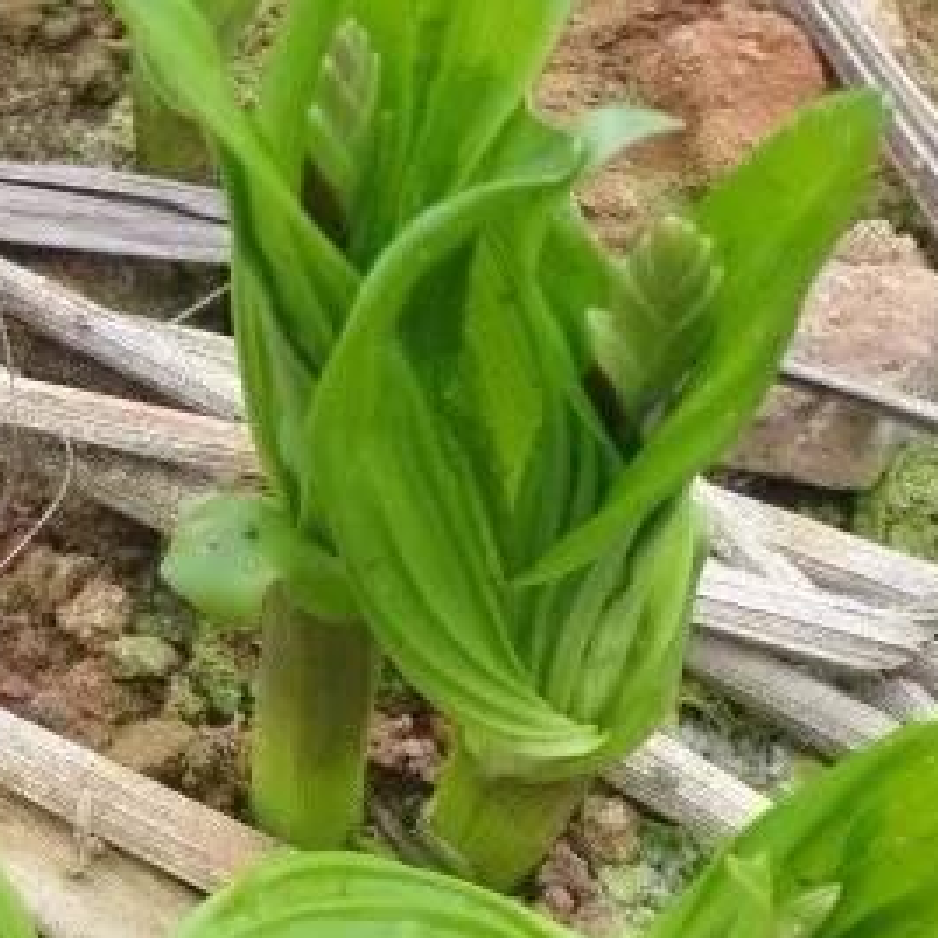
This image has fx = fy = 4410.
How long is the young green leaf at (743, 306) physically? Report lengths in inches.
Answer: 3.7 in
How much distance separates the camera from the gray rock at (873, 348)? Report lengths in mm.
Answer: 902 mm
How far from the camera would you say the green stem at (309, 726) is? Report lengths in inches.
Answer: 31.5 in
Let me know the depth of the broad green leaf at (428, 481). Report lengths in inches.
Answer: 29.2 in
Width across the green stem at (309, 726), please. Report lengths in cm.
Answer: 2.1 cm
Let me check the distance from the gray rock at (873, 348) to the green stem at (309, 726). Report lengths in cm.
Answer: 17.5 cm
